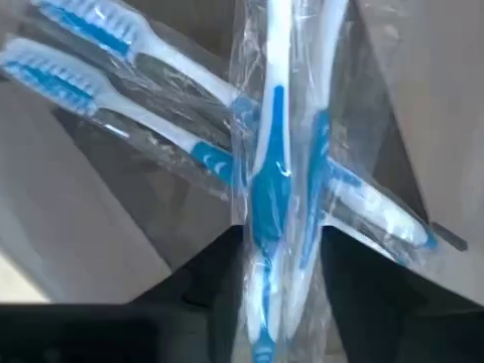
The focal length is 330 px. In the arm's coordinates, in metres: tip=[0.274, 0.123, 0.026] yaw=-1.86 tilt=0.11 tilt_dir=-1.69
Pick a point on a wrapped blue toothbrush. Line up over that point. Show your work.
Wrapped blue toothbrush: pixel (267, 237)
Going straight down, the gripper lands at: (284, 237)
Gap right in the picture ≈ -0.006 m
Gap up in the picture ≈ 0.003 m
Picture right, in the arm's axes = (cos(yaw), sin(yaw)) = (cos(-1.86), sin(-1.86)) = (-0.285, -0.958)
Picture up, in the arm's axes = (-sin(yaw), cos(yaw)) = (0.958, -0.285)
Move = gap right × picture right + gap up × picture up = -0.006 × (-0.285, -0.958) + 0.003 × (0.958, -0.285) = (0.005, 0.005) m
Target = tip + move = (0.274, 0.123) + (0.005, 0.005) = (0.279, 0.128) m
Distance to move = √(0.005² + 0.005²) = 0.007 m
Already lined up (within 0.02 m)? 0.007 < 0.02, so yes
